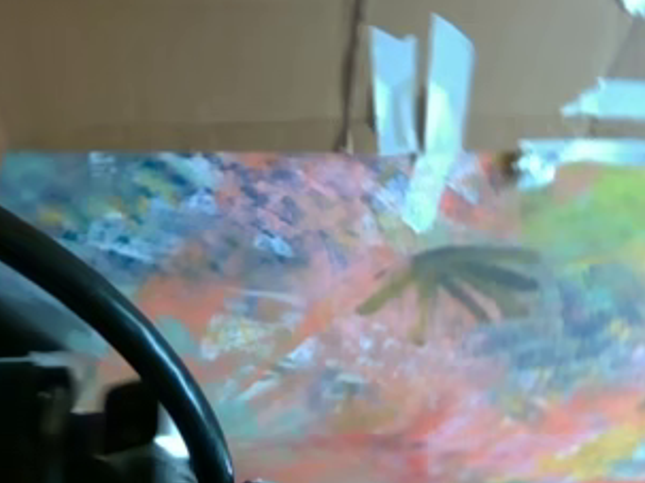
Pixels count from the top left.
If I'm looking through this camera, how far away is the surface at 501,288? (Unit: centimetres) 115.9 cm
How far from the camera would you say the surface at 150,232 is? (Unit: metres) 1.033 m
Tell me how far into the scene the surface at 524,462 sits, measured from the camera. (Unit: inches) 60.0 in
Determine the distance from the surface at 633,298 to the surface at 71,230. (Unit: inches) 35.8 in
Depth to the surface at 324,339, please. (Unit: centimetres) 121.4 cm
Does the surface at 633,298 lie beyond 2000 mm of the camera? no
